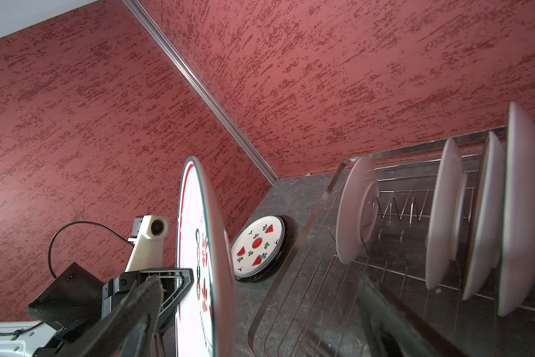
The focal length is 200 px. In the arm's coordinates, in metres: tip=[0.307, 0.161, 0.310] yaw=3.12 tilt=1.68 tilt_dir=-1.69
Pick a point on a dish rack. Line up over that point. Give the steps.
Dish rack: at (306, 321)
Where the gripper would land: (254, 288)
Offset right in the picture ≈ -0.104 m, after correcting for the viewing angle (in raw pixels, the point is right of the landing spot)
Offset up in the picture ≈ 0.206 m, after correcting for the viewing angle (in raw pixels, the point is below the landing spot)
Picture right, in the arm's axes = (cos(yaw), sin(yaw)) = (cos(3.12), sin(3.12)) = (-1.000, 0.022)
Picture up, in the arm's axes = (-sin(yaw), cos(yaw)) = (-0.022, -1.000)
Move = offset right × picture right + offset up × picture up = -0.104 × (-1.000, 0.022) + 0.206 × (-0.022, -1.000) = (0.099, -0.208) m
Target = tip + move = (0.307, 0.161) + (0.099, -0.208) = (0.406, -0.047) m
Length of the move = √(0.099² + (-0.208)²) = 0.230 m
Already lined up (within 0.02 m)? 0.230 ≥ 0.02, so no
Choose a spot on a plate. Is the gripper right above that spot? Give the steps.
Plate: at (358, 202)
Where the gripper would land: (254, 288)
Offset right in the picture ≈ 0.090 m
Offset up in the picture ≈ 0.204 m
Picture right, in the arm's axes = (cos(yaw), sin(yaw)) = (cos(3.12), sin(3.12)) = (-1.000, 0.022)
Picture up, in the arm's axes = (-sin(yaw), cos(yaw)) = (-0.022, -1.000)
Move = offset right × picture right + offset up × picture up = 0.090 × (-1.000, 0.022) + 0.204 × (-0.022, -1.000) = (-0.094, -0.202) m
Target = tip + move = (0.307, 0.161) + (-0.094, -0.202) = (0.213, -0.041) m
Length of the move = √((-0.094)² + (-0.202)²) = 0.223 m
Lined up (within 0.02 m)? 0.223 ≥ 0.02, so no
